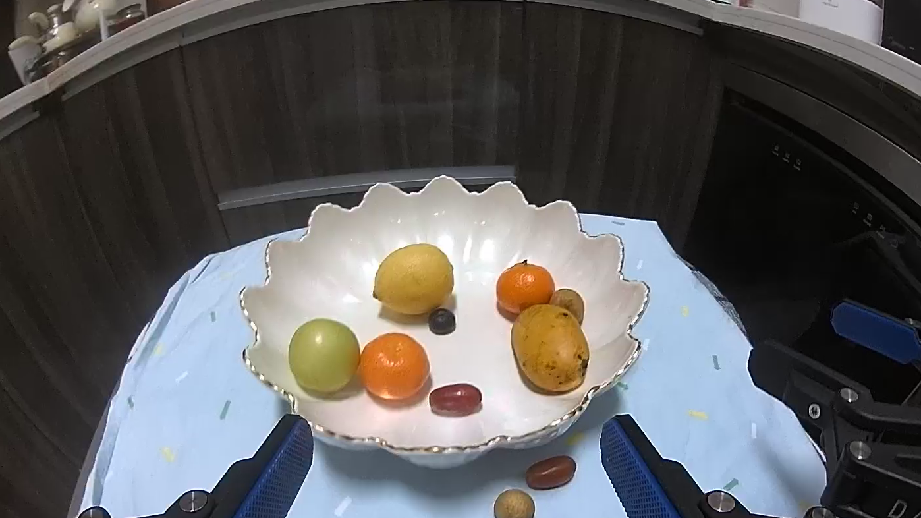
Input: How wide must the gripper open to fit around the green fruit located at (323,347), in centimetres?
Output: 4.5 cm
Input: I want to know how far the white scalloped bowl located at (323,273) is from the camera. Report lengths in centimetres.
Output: 33.0 cm
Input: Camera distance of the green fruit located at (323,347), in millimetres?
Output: 237 mm
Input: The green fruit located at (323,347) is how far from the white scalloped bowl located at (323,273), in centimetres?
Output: 11.2 cm
